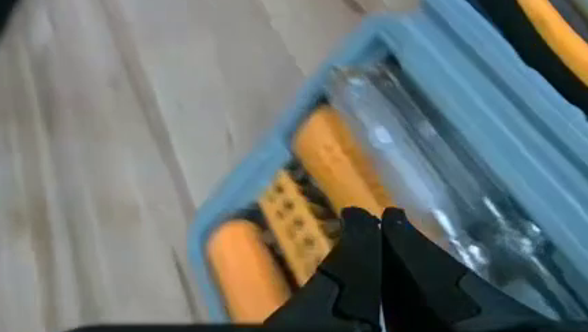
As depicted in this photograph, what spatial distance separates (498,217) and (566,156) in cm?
2.1

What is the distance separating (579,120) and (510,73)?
21mm

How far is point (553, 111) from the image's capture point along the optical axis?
98 mm

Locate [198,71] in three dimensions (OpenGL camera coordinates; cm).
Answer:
(-4.9, 4.9, -23.6)

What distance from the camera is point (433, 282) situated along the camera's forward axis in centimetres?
6.8

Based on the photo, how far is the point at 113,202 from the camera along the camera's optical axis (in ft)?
0.91

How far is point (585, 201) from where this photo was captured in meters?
0.09

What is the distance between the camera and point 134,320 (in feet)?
0.81

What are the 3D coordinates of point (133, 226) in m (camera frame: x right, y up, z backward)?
(-0.089, -0.033, -0.259)

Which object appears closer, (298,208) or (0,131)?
(298,208)

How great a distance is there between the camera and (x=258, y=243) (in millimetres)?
163

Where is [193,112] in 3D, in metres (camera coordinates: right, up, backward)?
(-0.051, 0.027, -0.234)

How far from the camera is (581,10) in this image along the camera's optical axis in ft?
0.33

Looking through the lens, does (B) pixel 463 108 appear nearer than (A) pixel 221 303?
Yes

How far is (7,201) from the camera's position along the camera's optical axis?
0.40 m

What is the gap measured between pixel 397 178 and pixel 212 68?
0.14 meters

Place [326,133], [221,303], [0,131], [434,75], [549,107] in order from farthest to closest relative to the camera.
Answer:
[0,131], [221,303], [326,133], [434,75], [549,107]

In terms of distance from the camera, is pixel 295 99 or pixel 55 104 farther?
pixel 55 104

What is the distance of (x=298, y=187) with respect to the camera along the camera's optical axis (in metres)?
0.15

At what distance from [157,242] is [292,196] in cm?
11.7

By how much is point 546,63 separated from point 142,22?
24.8 cm

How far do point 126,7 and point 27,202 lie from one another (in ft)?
0.58

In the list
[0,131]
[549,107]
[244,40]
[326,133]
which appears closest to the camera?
[549,107]
